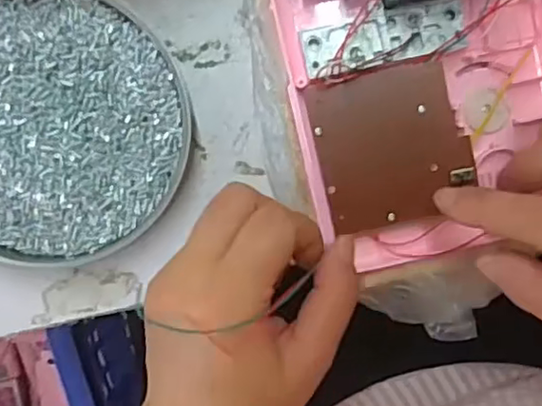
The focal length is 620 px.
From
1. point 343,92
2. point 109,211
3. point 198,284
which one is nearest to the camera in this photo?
point 198,284

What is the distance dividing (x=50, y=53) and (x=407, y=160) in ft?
0.58

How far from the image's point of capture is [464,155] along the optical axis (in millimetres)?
289

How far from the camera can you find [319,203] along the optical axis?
297mm

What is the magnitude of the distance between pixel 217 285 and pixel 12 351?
2.498 feet

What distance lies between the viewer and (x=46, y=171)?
31.6 centimetres

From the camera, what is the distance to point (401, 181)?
29.5 cm

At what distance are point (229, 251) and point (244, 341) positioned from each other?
0.04 meters

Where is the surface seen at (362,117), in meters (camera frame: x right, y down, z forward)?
(0.044, -0.041, 0.294)

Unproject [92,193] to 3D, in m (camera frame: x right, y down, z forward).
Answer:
(-0.084, -0.005, 0.321)

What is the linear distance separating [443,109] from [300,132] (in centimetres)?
6.9

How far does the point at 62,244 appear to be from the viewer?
0.33m

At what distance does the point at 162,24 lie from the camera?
0.33 meters

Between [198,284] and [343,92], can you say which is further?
[343,92]

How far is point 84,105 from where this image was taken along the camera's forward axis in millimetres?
322

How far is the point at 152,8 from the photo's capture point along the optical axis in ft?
1.09

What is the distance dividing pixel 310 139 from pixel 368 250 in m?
0.06

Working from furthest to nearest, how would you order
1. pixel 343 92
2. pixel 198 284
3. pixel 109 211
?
pixel 109 211
pixel 343 92
pixel 198 284

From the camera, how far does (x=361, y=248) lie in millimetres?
300

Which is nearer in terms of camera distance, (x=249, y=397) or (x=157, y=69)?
(x=249, y=397)

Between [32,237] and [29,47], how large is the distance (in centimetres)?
9.2

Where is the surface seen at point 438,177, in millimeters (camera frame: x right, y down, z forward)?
(81, -12, 291)

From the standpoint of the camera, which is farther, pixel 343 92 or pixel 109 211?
pixel 109 211
